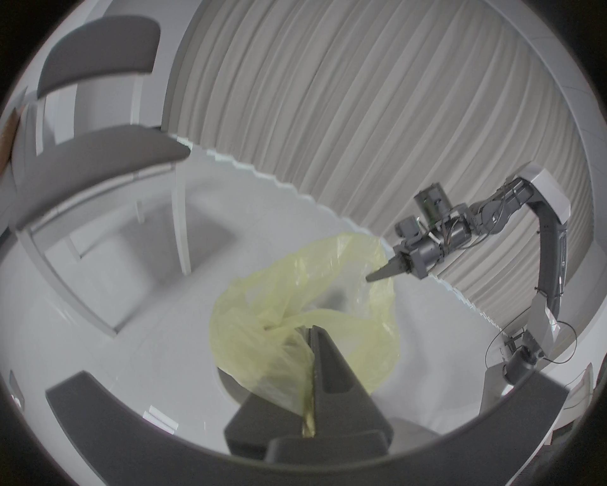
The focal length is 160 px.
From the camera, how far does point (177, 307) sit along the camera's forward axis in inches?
16.65

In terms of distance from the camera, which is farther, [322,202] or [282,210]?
[322,202]

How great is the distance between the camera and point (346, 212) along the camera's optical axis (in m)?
1.350

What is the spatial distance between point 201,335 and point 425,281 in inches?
62.78

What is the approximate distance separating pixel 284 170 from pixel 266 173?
0.198m

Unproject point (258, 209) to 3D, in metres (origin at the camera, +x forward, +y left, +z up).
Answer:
(0.982, 0.278, 0.212)

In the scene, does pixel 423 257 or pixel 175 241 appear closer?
pixel 423 257

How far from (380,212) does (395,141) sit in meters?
0.569

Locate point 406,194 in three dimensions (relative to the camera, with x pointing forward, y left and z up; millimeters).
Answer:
(1118, -803, 383)

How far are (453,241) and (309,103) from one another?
1.289 metres

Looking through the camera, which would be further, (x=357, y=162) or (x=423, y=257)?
(x=357, y=162)

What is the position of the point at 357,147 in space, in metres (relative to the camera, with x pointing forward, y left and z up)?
(1.068, -0.396, 0.708)

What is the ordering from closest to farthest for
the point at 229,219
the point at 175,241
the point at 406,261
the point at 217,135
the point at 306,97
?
the point at 406,261
the point at 175,241
the point at 229,219
the point at 306,97
the point at 217,135

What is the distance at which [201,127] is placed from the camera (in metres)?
1.231

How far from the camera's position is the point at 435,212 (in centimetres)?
22.7

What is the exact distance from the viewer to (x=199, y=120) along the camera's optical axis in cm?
117.9

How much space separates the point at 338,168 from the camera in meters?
1.163

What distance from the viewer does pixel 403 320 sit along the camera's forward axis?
0.797 m

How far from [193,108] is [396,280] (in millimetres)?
2350

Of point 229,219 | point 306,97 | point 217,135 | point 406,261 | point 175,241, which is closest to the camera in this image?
point 406,261

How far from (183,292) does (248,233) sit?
0.417 meters

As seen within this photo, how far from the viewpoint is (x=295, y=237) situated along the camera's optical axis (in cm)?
93.5

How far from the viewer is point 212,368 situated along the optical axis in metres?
0.355
